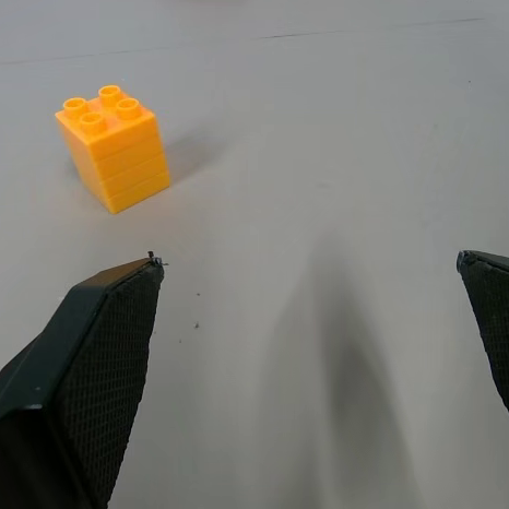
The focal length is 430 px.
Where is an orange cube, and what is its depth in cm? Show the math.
Location: (111, 148)
Edge pixels: (97, 96), (139, 201)
Size in pixels = sqrt((139 - 97)**2 + (201 - 96)**2) = 113 px
True size ~ 4.9 cm
Depth = focal length * true size / size in pixels = 430 * 4.9 / 113 = 18.6 cm
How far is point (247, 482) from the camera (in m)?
0.114
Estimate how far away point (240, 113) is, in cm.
25.3
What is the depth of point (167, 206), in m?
0.195
